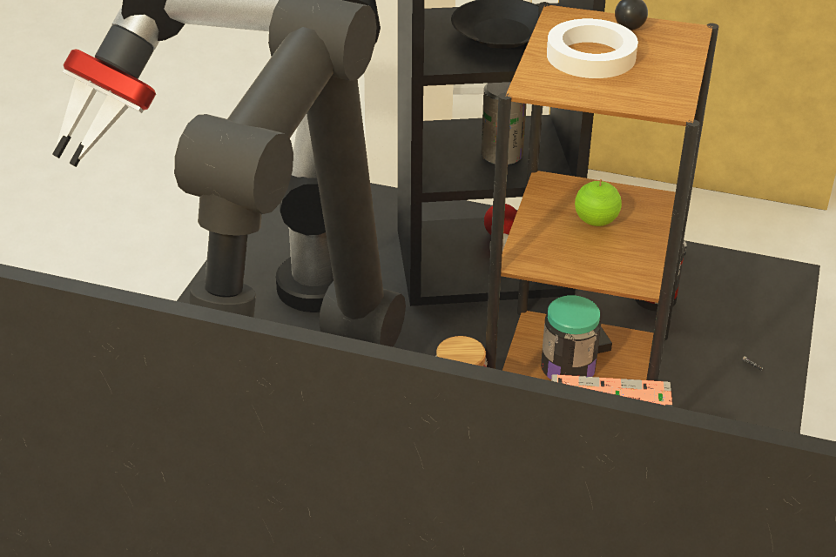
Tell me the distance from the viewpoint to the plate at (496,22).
199 centimetres
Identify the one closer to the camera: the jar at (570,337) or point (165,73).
The jar at (570,337)
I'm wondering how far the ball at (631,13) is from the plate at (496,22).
34 centimetres
